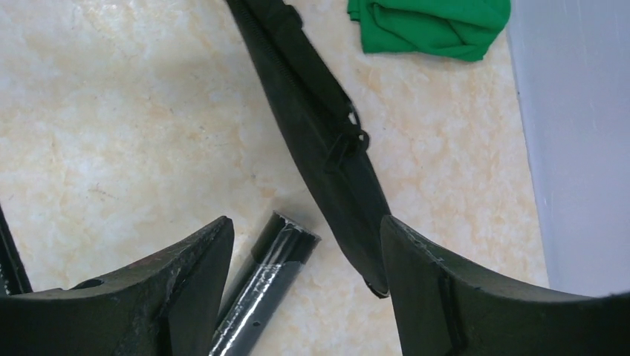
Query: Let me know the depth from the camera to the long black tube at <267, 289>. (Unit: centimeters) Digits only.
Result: 36.2
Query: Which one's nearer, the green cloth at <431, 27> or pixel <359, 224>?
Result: pixel <359, 224>
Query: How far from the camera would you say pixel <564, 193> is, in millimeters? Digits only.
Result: 503
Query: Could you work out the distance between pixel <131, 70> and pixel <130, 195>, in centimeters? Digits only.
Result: 14.3
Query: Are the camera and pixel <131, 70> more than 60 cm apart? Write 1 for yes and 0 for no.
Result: 0
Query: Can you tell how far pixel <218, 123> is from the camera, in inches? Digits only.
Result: 15.5
